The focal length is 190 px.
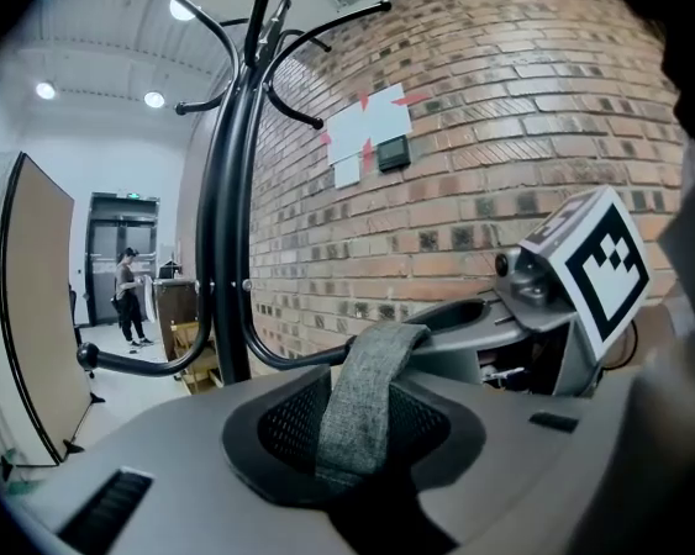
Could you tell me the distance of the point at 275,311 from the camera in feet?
2.64

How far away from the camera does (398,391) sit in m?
0.08

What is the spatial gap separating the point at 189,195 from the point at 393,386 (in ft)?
12.13

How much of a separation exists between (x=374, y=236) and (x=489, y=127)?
39.8cm

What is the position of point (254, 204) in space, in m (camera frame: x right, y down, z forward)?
(-0.492, -0.390, 0.893)

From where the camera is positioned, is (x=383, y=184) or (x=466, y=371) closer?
(x=466, y=371)

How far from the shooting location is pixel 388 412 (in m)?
0.09

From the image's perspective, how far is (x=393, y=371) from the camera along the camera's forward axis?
92 mm

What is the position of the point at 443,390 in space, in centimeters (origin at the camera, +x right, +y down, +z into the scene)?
(4.4, 5.2, 7.2)

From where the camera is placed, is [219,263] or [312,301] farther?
[312,301]

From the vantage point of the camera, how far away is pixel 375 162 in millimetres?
473

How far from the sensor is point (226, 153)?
152 mm

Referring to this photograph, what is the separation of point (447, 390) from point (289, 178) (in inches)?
33.10

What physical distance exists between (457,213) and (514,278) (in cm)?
32.4

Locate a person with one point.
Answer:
[129,294]

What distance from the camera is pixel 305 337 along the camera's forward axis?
27.16 inches

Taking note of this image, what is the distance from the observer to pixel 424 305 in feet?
1.39

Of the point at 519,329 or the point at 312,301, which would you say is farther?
the point at 312,301
